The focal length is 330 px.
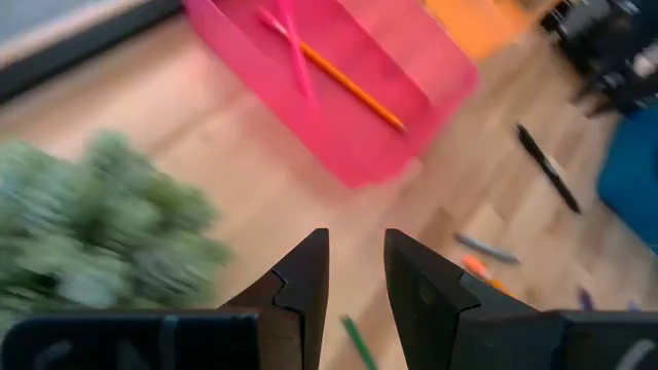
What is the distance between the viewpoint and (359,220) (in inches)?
13.07

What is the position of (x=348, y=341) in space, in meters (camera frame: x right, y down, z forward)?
(0.015, 0.137, 0.296)

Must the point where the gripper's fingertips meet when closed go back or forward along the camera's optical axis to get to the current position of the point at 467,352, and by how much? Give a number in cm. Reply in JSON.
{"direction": "back", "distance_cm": 5.3}

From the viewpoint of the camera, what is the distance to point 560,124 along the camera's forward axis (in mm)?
486

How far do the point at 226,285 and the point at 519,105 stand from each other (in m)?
0.446

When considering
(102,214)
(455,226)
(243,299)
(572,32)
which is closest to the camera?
(243,299)

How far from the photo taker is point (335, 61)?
375mm

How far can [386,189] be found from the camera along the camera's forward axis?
1.155ft

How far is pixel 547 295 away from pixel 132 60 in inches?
19.91

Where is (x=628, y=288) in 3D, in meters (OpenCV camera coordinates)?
(0.399, 0.134, 0.442)

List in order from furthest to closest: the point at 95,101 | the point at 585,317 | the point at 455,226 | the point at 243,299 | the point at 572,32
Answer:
the point at 572,32 → the point at 455,226 → the point at 95,101 → the point at 243,299 → the point at 585,317

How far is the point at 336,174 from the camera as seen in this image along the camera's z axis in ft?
1.092

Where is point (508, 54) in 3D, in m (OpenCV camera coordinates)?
(0.262, -0.197, 0.488)

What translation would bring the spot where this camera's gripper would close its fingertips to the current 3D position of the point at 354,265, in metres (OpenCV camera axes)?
(0.012, 0.055, 0.208)

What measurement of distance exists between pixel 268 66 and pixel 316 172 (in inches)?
4.24

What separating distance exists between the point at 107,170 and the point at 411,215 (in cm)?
27.7

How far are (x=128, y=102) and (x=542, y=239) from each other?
0.477 m

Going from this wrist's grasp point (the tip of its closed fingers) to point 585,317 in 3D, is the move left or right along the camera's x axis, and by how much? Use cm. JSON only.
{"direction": "right", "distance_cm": 1.8}

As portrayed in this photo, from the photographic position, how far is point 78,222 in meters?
0.140

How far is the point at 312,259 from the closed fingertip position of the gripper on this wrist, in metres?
0.032

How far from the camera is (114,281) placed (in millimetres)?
133

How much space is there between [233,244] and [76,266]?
6.28 inches

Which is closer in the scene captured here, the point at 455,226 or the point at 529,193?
the point at 455,226

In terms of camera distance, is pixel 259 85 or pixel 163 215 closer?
pixel 163 215

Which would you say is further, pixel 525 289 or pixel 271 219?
pixel 525 289

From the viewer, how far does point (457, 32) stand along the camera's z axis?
17.80 inches

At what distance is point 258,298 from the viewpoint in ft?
0.206
